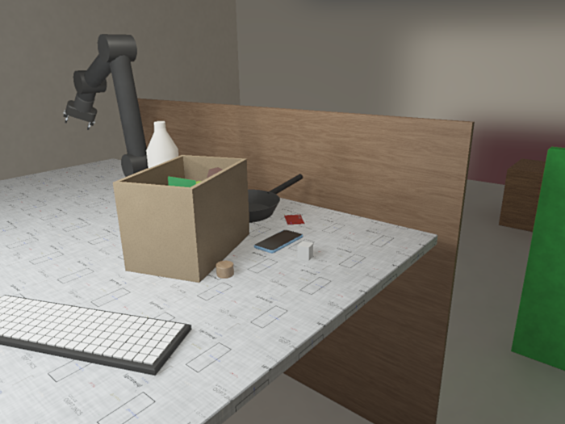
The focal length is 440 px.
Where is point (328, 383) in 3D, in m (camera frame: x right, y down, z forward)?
(0.195, 0.734, 1.888)

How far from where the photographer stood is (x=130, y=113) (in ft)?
4.442

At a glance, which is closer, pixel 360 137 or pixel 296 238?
pixel 296 238

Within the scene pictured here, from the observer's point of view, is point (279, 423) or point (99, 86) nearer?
point (99, 86)

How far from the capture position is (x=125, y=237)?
100.3cm

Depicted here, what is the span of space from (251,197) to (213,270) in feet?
1.683

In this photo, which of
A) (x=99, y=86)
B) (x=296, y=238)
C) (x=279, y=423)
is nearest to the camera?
(x=296, y=238)

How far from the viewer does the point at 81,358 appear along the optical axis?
72.2cm

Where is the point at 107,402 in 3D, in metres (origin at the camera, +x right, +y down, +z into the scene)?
(-0.257, 0.280, 0.639)

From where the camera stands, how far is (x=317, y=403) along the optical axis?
1885mm

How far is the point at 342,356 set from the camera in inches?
70.53

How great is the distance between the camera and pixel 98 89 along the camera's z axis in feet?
5.195

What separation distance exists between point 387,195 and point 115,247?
86.9 cm

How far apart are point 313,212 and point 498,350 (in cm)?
144.3

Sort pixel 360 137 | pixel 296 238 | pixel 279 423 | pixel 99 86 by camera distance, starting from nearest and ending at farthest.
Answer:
pixel 296 238 → pixel 360 137 → pixel 99 86 → pixel 279 423

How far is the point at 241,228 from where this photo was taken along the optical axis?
1185 mm

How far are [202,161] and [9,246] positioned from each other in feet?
1.896

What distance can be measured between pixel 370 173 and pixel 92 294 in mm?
948

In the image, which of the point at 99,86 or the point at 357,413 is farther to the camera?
the point at 357,413

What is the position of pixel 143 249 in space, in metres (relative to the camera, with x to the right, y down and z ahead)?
(-0.321, 0.086, 0.998)

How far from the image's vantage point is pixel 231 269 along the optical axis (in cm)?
99.6

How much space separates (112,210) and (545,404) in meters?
1.916

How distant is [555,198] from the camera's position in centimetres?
189.9
